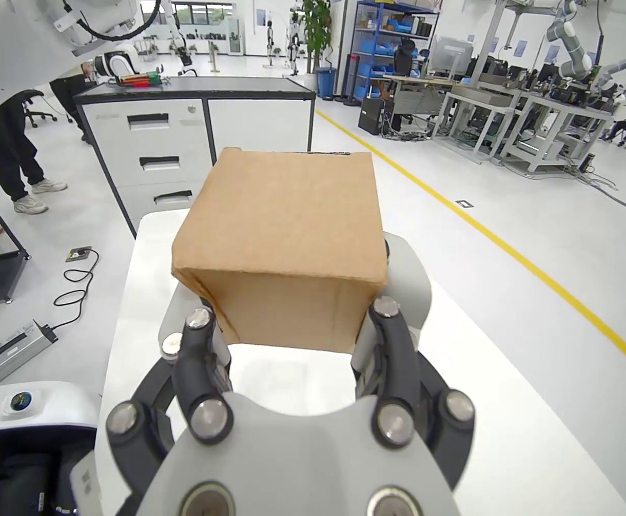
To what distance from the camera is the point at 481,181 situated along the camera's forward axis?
264.6 cm

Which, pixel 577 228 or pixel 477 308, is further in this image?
pixel 577 228

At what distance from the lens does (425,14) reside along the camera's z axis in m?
4.143

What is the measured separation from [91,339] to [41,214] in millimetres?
1328

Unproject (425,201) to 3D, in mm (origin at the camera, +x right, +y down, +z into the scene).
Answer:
(994, -495, 2183)

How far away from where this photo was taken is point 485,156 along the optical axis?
3208mm

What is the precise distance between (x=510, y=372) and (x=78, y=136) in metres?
4.421

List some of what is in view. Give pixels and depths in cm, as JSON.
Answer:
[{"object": "carton", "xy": [280, 217], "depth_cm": 9.9}]

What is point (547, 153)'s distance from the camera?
2.897 meters

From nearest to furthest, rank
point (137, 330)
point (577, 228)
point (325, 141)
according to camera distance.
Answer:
point (137, 330) < point (577, 228) < point (325, 141)

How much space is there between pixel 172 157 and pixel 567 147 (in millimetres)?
4658

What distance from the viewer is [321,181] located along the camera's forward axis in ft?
0.369

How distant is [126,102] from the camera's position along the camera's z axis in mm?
701

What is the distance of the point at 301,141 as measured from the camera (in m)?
0.943

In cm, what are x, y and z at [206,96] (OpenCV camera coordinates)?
(-33.6, -50.5, 75.3)

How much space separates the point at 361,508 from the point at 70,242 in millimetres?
2113

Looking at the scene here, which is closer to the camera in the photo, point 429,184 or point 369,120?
point 429,184

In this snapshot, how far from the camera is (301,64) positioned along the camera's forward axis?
16.647 feet
